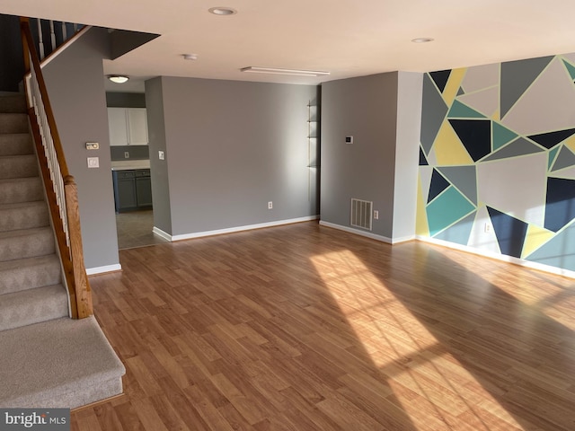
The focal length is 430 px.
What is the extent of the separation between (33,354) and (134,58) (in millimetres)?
3054

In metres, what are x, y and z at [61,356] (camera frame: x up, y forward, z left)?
(-0.86, 2.61, 1.38)

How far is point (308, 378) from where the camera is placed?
9.15 feet

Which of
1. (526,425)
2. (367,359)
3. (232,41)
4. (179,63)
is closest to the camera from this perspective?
(526,425)

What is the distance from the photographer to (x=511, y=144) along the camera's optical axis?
4.91 meters

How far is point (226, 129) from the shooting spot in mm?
6379

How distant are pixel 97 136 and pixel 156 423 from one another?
331 cm

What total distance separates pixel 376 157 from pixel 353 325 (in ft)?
10.1

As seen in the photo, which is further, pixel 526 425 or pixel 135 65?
pixel 135 65

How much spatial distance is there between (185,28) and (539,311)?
3.77 m

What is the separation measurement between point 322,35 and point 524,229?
3270 millimetres

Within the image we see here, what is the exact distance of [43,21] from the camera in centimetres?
495

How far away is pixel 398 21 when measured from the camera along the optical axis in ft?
9.71

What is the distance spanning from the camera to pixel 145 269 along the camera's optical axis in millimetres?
4977

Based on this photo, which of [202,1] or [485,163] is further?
[485,163]

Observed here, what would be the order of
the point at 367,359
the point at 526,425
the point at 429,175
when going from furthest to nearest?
the point at 429,175 > the point at 367,359 > the point at 526,425

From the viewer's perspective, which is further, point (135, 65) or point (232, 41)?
point (135, 65)

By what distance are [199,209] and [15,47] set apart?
9.99ft

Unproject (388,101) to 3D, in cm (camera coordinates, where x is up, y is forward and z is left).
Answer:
(152, 570, -134)

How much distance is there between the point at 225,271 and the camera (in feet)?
16.1

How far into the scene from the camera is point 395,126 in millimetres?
5664

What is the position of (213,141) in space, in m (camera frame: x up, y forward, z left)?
(1.09, 6.29, 1.09)

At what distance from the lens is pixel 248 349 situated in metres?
3.16
